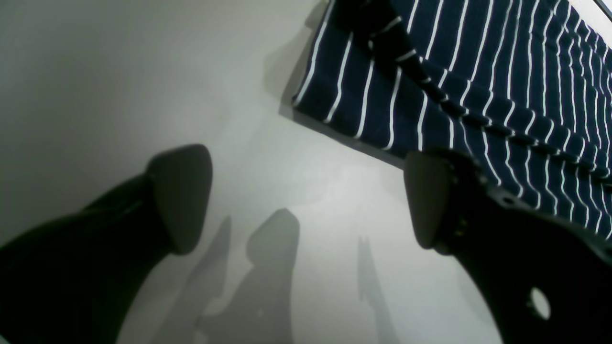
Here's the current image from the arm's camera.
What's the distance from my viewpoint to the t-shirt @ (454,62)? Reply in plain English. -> 0.259 m.
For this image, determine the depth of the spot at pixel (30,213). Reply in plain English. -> I'd say 0.137 m.
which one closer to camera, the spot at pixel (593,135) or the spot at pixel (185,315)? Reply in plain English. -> The spot at pixel (185,315), by the look of it.
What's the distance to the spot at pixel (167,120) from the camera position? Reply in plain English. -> It's 0.165 m away.
